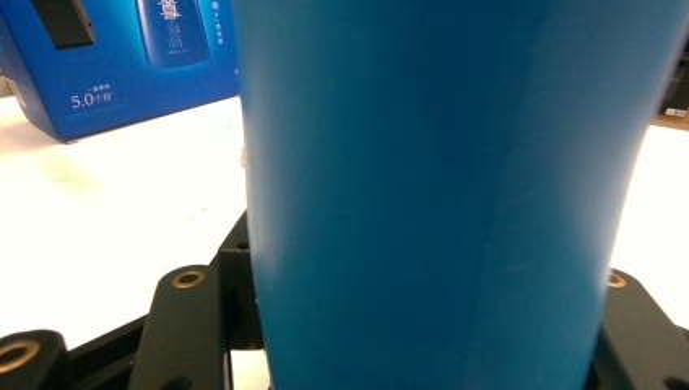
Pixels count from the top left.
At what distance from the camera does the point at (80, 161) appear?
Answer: ~27.5 cm
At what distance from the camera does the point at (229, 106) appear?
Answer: ~39.4 cm
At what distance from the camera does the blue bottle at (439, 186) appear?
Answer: ~4.4 cm
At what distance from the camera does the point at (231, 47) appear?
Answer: ~40.0 cm
